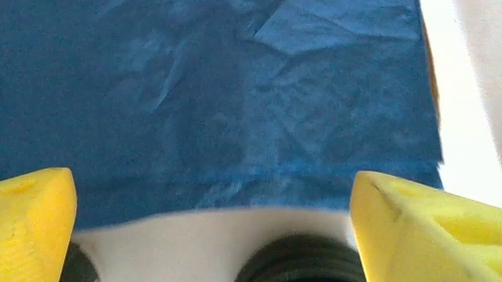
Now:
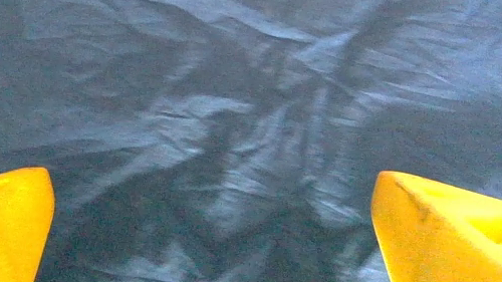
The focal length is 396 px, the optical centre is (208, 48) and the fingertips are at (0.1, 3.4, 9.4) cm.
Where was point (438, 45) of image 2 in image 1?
out of view
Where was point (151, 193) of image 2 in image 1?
[138, 7]
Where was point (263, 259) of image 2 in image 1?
[202, 33]
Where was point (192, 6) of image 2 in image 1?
out of view
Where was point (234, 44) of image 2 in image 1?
out of view
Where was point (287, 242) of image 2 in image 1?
[215, 24]
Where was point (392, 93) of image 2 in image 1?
out of view
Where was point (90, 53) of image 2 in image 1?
out of view
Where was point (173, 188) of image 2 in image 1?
[149, 3]
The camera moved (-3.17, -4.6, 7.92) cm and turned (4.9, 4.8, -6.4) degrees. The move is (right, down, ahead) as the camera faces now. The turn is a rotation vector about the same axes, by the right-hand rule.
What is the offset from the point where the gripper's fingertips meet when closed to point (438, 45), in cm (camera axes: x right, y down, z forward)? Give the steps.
In image 1: out of view, so can't triangulate
Depth by eye ≈ 11.1 cm
Right of the camera = (x − centre x) × depth / focal length = (438 − 208) × 11.1 / 396 = 6.4 cm
Down from the camera = (y − centre y) × depth / focal length = (45 − 48) × 11.1 / 396 = -0.1 cm
Offset = (right, down, depth) − fingertips = (6.4, -0.1, 11.1) − (0.1, 3.4, 9.4) = (6.3, -3.5, 1.7) cm
Between the fingers? no
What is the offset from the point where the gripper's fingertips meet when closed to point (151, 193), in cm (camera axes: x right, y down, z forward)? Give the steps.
In image 1: (138, 7)
Lens distortion: small
With the camera's turn undone = (138, 7) rotated by (-4.9, -4.8, 6.4) degrees = (107, 31)
Disparity in y = 31 − 193 = -162 px
Pixels from centre = 31 − 48 = -17 px
Depth = (focal length × move down − pixels from centre × move ahead) / disparity = (396 × (-4.6) − (-17) × 7.92) / (-162) = (-1821.6 − (-134.64)) / (-162) = -1686.96 / (-162) = 10.4 cm
Right of the camera = (x − centre x) × depth / focal length = (151 − 208) × 10.4 / 396 = -1.5 cm
Down from the camera = (y − centre y) × depth / focal length = (193 − 48) × 10.4 / 396 = 3.8 cm
Offset = (right, down, depth) − fingertips = (-1.5, 3.8, 10.4) − (0.1, 3.4, 9.4) = (-1.6, 0.4, 1.0) cm
Between the fingers? maybe
